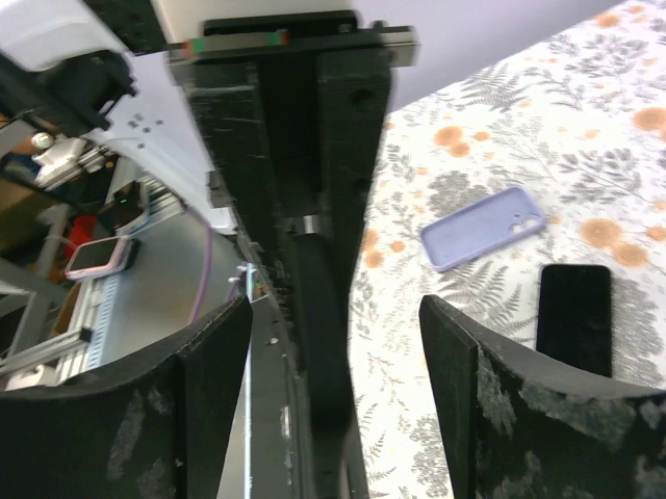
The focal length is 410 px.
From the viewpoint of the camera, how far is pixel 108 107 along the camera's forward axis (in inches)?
16.45

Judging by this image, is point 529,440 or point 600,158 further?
point 600,158

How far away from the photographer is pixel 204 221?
835 millimetres

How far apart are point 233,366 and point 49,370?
880mm

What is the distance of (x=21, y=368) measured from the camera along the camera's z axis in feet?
2.76

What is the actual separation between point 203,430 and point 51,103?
40.8 cm

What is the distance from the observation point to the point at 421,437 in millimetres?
447

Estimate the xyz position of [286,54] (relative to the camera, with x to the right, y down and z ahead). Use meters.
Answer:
(-0.015, -0.058, 0.118)

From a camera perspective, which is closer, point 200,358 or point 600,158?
point 200,358

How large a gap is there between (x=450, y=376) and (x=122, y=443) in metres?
0.08

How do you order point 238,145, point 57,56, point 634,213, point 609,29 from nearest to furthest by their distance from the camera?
point 238,145 → point 57,56 → point 634,213 → point 609,29

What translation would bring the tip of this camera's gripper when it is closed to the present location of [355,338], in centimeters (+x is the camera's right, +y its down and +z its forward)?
(2.6, 9.4, 39.7)

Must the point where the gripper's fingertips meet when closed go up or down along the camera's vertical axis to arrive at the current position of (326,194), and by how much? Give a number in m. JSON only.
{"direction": "up", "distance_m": 0.040}

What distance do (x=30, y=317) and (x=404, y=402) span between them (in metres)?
2.27

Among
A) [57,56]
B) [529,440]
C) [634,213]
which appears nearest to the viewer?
[529,440]

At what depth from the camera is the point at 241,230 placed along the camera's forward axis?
5.80 inches

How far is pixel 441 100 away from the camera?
2.322 ft

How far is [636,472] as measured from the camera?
0.05 m

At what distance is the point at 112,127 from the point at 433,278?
0.41 m

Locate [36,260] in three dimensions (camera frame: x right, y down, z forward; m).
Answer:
(-1.849, 0.040, 2.482)

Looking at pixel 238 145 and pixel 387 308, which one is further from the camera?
pixel 387 308

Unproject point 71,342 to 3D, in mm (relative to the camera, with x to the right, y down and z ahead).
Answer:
(-520, 174, 789)

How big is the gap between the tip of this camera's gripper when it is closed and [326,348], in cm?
2.9

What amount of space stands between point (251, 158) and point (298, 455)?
0.46 meters

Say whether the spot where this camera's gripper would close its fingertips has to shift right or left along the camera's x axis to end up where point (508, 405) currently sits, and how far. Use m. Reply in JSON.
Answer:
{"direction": "right", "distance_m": 0.033}

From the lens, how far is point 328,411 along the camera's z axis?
0.11 meters

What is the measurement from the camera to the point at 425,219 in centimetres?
59.3
